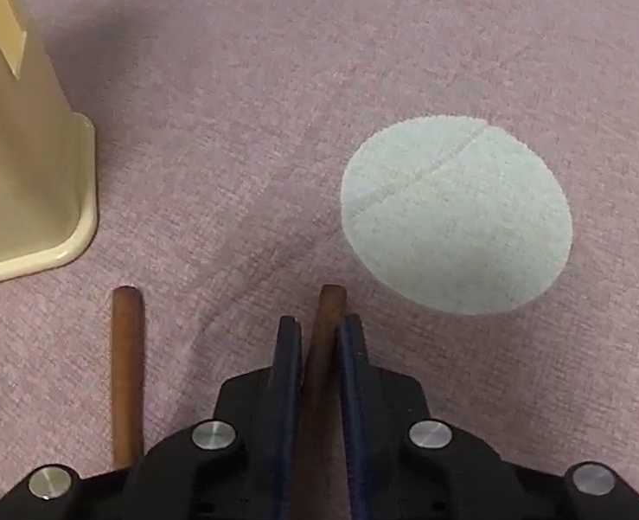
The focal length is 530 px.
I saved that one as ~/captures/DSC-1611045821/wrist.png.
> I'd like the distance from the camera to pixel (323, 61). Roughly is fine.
approx. 184 mm
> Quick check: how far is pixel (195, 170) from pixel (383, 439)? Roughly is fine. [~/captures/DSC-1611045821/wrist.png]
approx. 110 mm
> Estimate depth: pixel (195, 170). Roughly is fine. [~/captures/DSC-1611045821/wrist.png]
approx. 163 mm
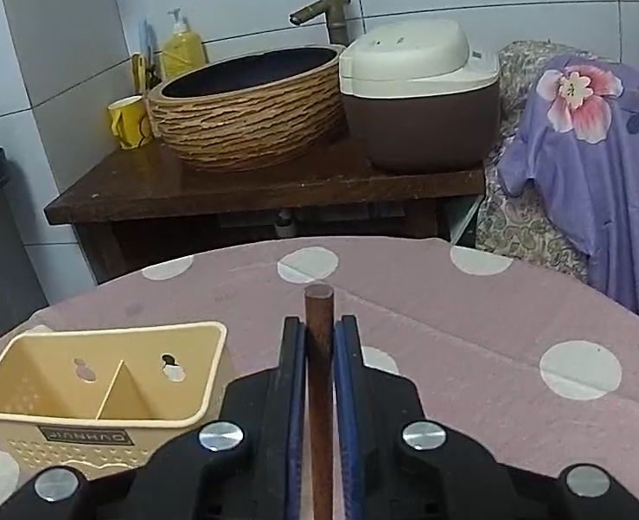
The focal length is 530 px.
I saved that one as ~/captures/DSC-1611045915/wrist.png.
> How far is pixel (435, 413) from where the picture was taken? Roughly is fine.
approx. 392 mm
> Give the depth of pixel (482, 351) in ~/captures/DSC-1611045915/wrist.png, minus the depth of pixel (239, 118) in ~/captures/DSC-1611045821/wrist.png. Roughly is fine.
264 mm
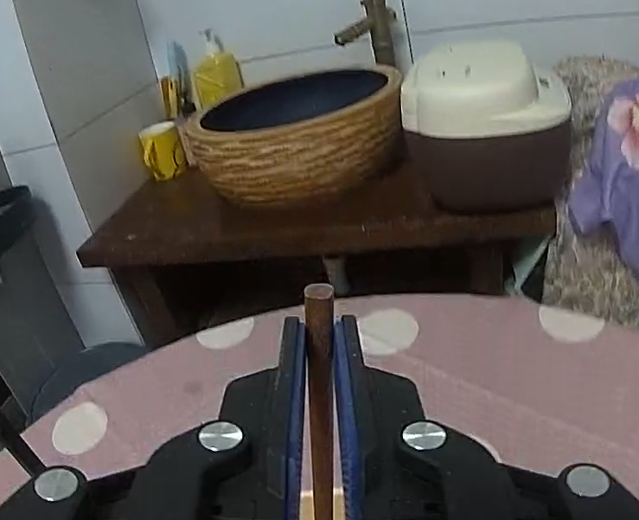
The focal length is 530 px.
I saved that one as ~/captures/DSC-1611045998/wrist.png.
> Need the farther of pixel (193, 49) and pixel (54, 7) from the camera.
pixel (193, 49)
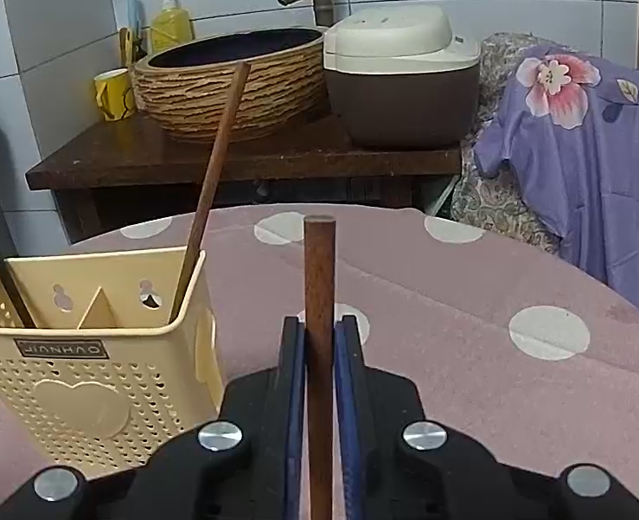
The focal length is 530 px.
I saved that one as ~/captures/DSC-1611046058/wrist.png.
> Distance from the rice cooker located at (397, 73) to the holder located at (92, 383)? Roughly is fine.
approx. 581 mm
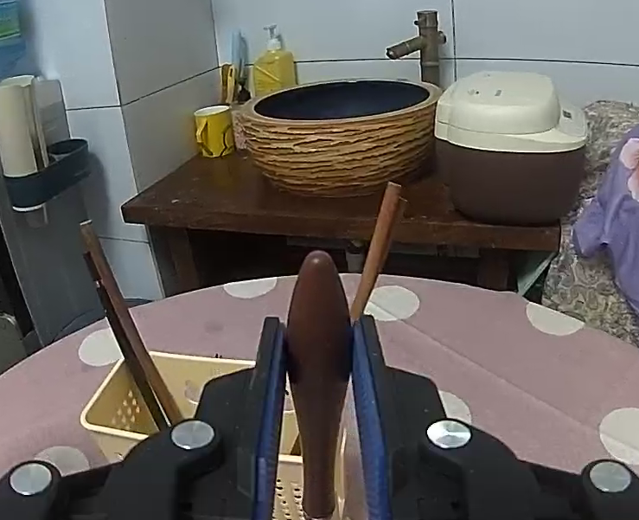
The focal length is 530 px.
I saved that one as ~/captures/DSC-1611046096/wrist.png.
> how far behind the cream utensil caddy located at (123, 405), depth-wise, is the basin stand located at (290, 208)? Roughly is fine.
approx. 594 mm
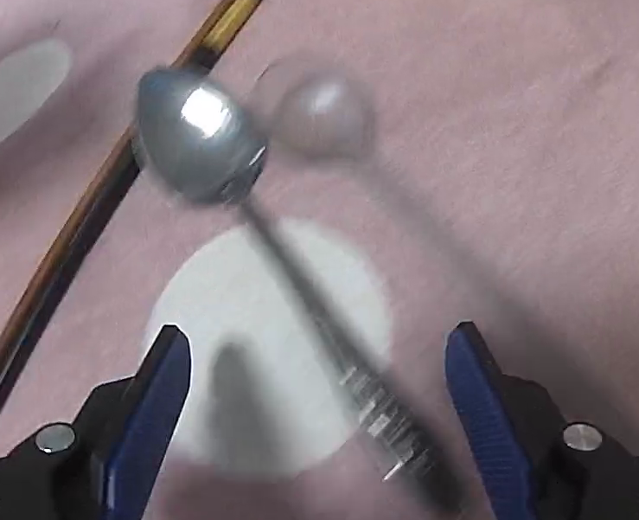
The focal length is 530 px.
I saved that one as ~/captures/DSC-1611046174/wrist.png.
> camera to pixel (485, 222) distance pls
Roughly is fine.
approx. 144 mm
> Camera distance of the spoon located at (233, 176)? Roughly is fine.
approx. 154 mm
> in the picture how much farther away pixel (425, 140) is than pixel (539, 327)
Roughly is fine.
approx. 32 mm
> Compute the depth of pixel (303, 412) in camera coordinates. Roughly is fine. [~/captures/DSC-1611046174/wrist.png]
approx. 131 mm
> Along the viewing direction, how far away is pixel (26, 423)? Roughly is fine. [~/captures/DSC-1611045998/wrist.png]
approx. 922 mm
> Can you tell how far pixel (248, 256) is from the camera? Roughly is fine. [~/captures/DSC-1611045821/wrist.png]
approx. 147 mm
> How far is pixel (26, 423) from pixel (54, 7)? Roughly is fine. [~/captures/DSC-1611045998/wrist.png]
approx. 814 mm
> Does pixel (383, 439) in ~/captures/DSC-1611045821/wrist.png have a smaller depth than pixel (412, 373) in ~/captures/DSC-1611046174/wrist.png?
yes
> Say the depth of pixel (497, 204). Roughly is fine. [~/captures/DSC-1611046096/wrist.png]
approx. 746 mm
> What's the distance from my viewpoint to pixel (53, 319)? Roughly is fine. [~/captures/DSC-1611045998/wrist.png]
approx. 1039 mm
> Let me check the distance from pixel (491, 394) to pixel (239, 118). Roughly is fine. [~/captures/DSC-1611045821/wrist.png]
approx. 117 mm
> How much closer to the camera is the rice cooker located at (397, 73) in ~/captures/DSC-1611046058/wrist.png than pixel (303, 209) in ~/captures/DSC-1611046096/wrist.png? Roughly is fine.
207 mm
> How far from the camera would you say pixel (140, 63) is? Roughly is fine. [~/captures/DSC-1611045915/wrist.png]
approx. 1150 mm
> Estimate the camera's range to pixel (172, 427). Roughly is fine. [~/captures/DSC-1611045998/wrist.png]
approx. 488 mm
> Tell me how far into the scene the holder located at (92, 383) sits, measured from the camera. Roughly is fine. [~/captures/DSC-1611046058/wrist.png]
approx. 250 mm
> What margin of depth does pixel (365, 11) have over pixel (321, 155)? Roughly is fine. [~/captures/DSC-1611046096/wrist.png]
approx. 261 mm
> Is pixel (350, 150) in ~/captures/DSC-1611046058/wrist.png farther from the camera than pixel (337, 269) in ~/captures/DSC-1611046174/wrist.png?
yes
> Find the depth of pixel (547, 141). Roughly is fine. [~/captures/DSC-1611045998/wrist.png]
approx. 618 mm
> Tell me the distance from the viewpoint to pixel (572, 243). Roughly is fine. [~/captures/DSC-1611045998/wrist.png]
approx. 687 mm
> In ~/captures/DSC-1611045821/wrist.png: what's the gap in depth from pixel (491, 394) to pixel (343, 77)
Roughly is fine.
approx. 55 mm
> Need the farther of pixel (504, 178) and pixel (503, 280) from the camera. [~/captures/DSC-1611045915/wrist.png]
pixel (504, 178)
